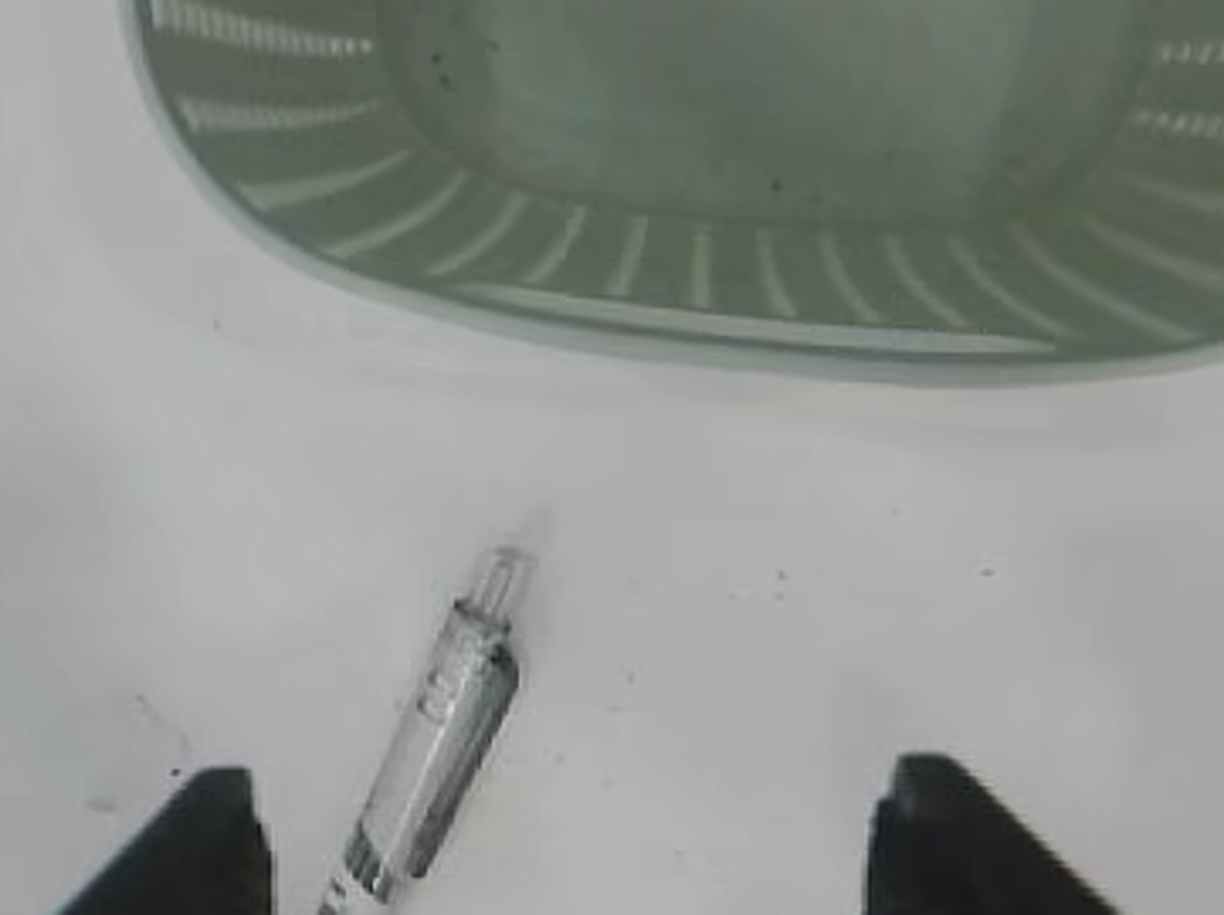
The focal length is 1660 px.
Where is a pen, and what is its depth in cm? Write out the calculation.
Position in the image: (472, 676)
Opposite edges: (349, 835), (426, 872)
Size in pixels = √((426 − 349)² + (872 − 835)²) = 85 px
Real size ≈ 1.5 cm
Depth = focal length × real size / size in pixels = 1660 × 1.5 / 85 = 29.3 cm
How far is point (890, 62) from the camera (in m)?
0.263
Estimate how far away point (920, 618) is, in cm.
28.1
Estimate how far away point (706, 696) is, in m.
0.285
